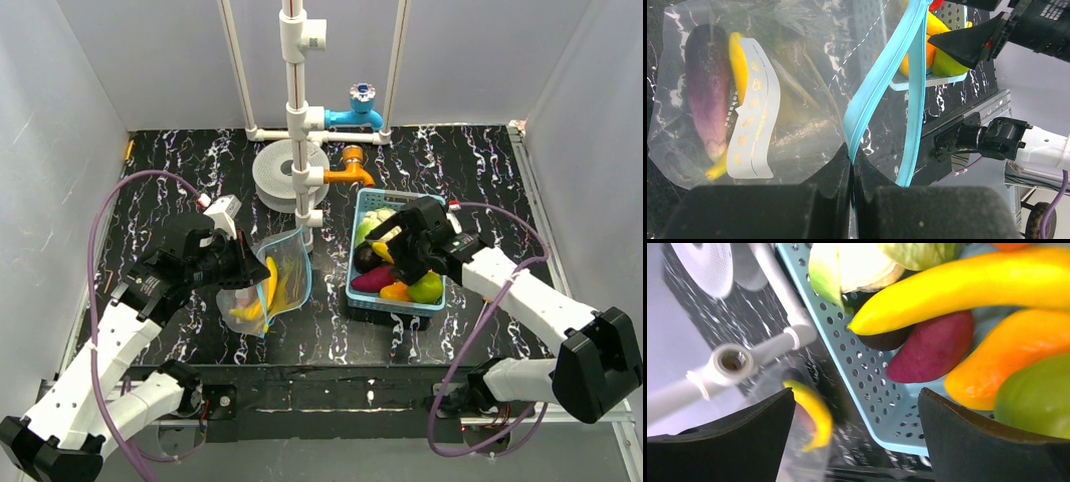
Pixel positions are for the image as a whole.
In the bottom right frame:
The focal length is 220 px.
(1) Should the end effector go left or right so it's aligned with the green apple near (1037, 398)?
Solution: right
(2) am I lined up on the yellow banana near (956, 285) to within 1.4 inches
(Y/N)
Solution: N
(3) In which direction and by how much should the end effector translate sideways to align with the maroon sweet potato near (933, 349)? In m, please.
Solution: 0.066 metres right
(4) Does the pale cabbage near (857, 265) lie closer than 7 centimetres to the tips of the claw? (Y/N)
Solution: N
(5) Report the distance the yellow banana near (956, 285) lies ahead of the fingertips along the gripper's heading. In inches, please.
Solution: approximately 1.9 inches
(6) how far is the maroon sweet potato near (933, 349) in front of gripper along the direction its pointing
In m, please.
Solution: approximately 0.047 metres
